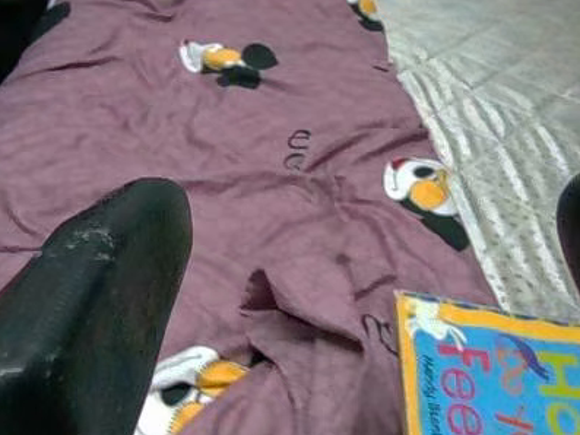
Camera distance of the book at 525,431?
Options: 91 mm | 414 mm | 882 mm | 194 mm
414 mm
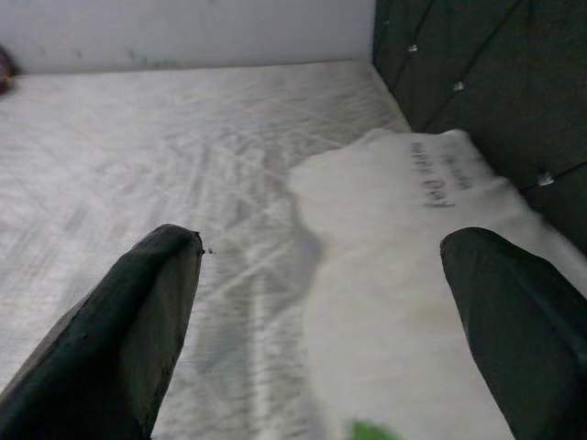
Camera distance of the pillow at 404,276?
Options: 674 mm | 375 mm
375 mm
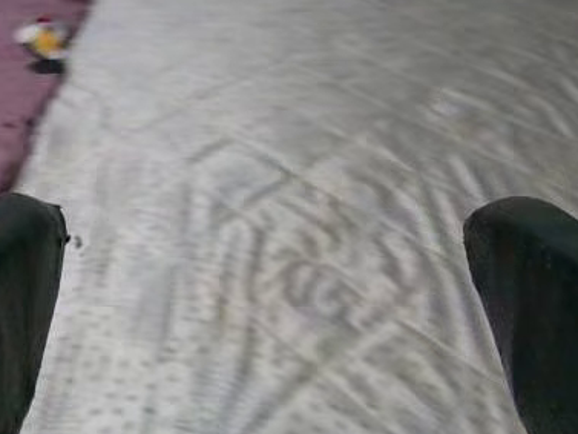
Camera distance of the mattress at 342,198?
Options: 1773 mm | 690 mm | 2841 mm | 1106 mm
690 mm
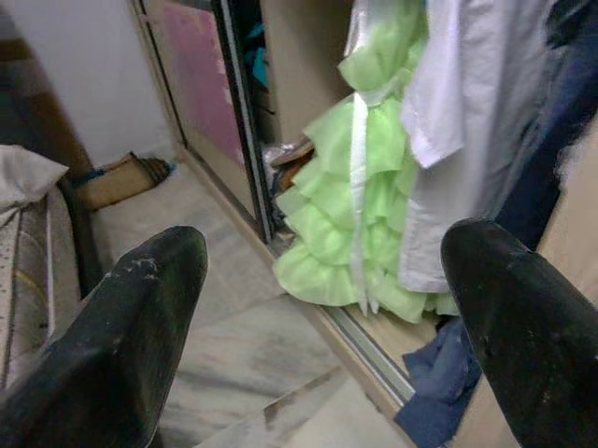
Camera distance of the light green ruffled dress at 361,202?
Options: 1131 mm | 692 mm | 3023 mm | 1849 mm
692 mm
